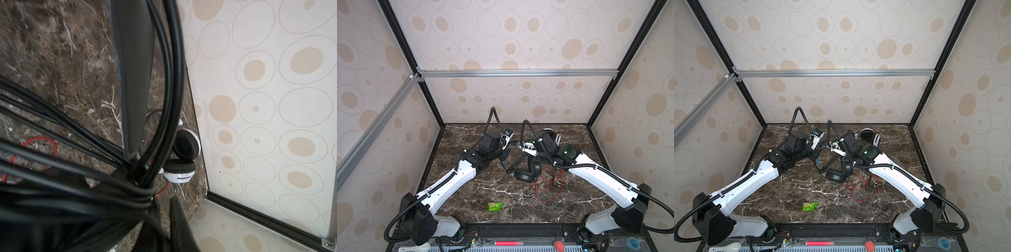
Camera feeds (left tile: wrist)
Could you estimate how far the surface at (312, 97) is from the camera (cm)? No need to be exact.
About 37 cm
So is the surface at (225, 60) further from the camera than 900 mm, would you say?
Nope
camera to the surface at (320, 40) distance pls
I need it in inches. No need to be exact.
About 13 in
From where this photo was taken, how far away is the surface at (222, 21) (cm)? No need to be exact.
About 43 cm
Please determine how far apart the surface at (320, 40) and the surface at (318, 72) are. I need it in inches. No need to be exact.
About 3 in
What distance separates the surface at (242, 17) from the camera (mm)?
About 396 mm
